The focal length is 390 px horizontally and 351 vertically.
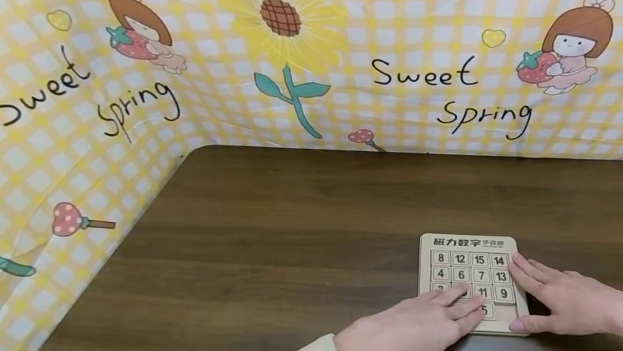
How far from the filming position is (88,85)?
65.9cm

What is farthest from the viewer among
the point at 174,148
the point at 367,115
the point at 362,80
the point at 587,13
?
the point at 174,148

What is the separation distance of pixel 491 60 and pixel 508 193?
0.848 feet

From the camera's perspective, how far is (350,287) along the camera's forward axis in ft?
1.775

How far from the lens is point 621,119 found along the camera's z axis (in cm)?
55.3

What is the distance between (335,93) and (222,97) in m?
0.198

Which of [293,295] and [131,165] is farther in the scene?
[131,165]

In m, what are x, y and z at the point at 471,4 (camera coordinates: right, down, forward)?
(0.206, -0.247, 0.476)

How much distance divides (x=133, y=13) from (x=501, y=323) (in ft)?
2.259

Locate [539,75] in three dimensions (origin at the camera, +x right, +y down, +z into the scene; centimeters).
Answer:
(34.3, -17.0, 53.0)

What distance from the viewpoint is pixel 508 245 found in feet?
1.736

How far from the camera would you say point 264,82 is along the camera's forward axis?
0.682 metres

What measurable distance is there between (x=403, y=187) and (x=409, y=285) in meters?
0.209

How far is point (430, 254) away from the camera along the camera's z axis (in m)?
0.542

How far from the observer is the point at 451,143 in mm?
675

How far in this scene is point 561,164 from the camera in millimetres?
665

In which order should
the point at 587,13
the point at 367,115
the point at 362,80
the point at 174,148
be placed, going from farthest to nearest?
the point at 174,148 > the point at 367,115 > the point at 362,80 > the point at 587,13

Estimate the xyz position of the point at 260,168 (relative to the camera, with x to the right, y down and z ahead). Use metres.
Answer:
(-0.091, -0.013, 0.771)

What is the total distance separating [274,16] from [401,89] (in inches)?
8.30

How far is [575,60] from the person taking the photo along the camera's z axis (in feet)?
1.636

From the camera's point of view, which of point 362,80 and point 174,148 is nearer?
point 362,80

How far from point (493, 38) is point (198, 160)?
0.583 m
